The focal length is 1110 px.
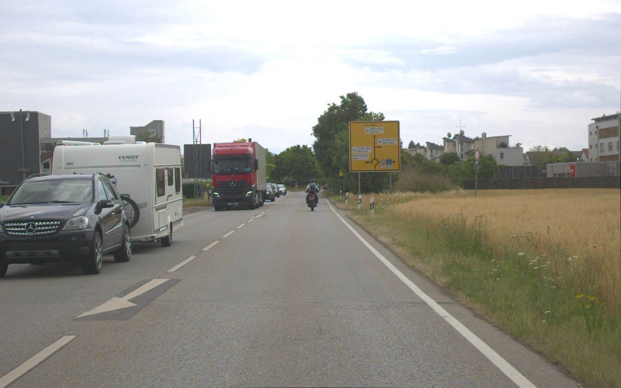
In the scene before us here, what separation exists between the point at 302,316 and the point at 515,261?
5632mm

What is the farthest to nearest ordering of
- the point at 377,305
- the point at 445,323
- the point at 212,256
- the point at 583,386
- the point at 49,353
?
the point at 212,256
the point at 377,305
the point at 445,323
the point at 49,353
the point at 583,386

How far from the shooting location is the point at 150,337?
10669 mm

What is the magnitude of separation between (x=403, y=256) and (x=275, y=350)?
12947 millimetres

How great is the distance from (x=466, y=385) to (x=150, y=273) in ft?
36.0

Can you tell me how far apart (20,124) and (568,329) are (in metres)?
22.9

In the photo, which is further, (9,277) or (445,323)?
(9,277)

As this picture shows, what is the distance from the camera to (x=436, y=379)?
8.60m

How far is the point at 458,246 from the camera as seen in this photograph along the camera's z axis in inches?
853

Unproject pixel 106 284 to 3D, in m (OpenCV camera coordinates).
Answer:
(-2.99, 1.38, 16.37)

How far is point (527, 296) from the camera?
13.9 metres

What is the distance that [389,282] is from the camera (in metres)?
16.9

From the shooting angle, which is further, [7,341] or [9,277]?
[9,277]

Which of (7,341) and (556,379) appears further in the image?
(7,341)

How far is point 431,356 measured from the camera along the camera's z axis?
31.4 ft

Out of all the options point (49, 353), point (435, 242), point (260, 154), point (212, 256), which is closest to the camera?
point (49, 353)

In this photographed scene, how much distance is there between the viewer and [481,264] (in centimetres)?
1633

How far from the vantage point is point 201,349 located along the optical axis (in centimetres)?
986

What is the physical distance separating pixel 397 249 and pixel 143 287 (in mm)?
10387

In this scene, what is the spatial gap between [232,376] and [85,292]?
7106mm

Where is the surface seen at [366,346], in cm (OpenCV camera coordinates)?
(53, 143, 1021)

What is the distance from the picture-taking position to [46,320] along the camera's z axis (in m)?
12.0

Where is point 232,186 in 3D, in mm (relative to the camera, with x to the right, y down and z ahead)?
(-4434, -233, 64760)
